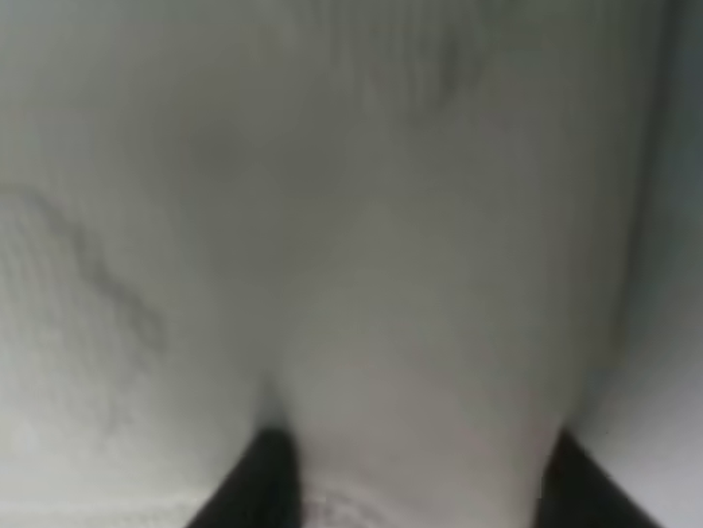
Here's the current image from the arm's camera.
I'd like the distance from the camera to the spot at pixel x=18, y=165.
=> Roughly 11.4 cm.
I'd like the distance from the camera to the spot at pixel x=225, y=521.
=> Roughly 9.4 cm.
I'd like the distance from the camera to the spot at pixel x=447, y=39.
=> Roughly 10.0 cm.
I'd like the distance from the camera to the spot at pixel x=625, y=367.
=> Roughly 12.1 cm.
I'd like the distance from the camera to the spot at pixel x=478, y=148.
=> Roughly 10.7 cm.
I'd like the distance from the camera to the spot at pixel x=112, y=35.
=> Roughly 10.5 cm.
